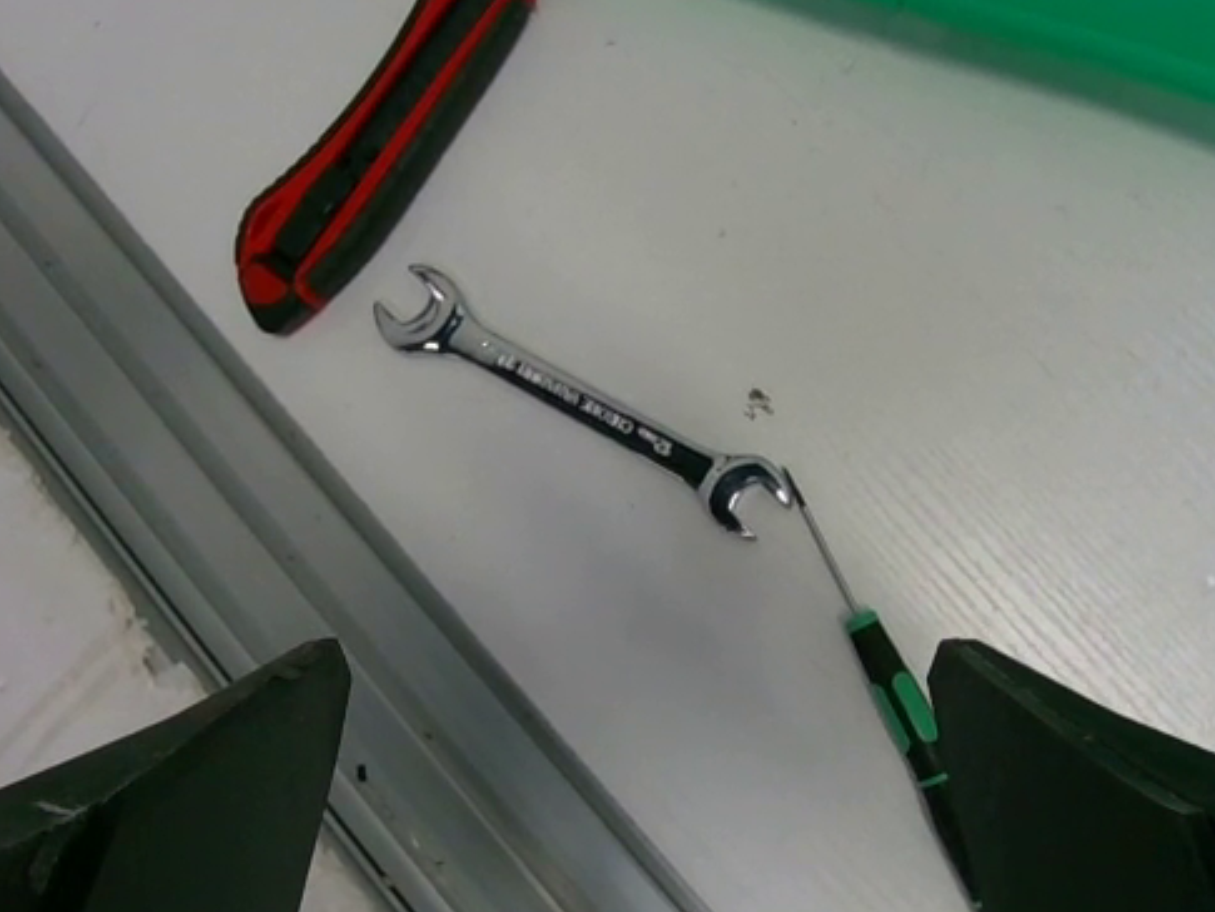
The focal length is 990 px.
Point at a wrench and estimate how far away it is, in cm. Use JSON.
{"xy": [444, 326], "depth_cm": 31.9}
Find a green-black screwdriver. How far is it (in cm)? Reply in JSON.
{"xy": [900, 702], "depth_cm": 27.8}
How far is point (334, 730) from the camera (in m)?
0.14
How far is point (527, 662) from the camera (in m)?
0.31
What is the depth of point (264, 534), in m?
0.34
